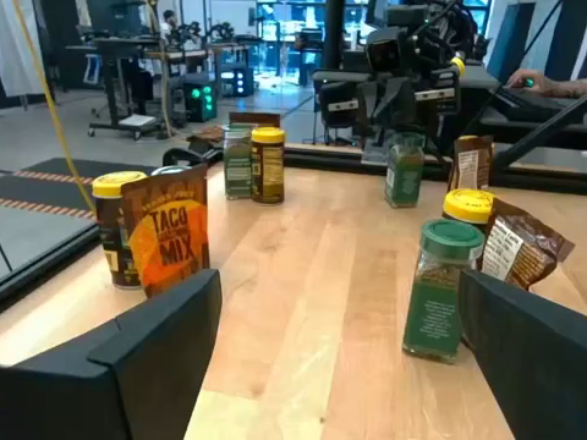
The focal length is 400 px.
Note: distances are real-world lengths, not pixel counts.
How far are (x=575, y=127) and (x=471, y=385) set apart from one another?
0.858 m

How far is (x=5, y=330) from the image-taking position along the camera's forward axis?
0.334 metres

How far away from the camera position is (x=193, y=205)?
0.376m

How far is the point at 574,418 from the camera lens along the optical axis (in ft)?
0.216

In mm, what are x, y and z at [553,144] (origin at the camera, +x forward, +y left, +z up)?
(913, -612, 177)

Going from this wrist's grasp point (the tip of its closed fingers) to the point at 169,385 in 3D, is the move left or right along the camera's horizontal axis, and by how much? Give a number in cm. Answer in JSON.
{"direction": "left", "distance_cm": 3.7}

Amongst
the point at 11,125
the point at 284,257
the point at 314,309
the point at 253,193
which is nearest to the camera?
the point at 314,309

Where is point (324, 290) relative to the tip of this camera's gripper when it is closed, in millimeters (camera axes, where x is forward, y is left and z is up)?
(289, -19, -51)

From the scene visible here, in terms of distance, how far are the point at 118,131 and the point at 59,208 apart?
1.969 m

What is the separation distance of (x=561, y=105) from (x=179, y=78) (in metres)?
4.302

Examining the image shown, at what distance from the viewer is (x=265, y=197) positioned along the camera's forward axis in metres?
0.592

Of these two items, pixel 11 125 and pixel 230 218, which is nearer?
pixel 230 218

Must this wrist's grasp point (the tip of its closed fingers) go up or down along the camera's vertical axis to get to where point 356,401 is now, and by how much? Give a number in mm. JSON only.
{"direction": "down", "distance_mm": 107}

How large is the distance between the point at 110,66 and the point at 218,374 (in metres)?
4.338

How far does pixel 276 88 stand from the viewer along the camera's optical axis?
525.1cm

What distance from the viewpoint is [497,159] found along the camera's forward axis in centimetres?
68.5

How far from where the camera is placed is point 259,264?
0.441 metres

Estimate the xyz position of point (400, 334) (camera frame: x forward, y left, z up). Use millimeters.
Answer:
(339, -93, -99)

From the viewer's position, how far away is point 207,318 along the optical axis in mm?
94

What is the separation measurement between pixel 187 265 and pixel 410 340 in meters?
0.213

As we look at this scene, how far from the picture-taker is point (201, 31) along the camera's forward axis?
4.814 m

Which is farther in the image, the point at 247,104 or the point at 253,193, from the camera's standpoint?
the point at 247,104

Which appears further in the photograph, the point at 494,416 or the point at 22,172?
the point at 22,172

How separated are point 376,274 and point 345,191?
253mm

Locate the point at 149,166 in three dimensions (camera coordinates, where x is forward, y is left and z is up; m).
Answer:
(3.307, 1.187, 0.439)

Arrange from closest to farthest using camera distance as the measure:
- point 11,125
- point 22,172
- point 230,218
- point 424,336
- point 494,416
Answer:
point 494,416, point 424,336, point 230,218, point 22,172, point 11,125

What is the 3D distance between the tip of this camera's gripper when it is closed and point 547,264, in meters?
0.215
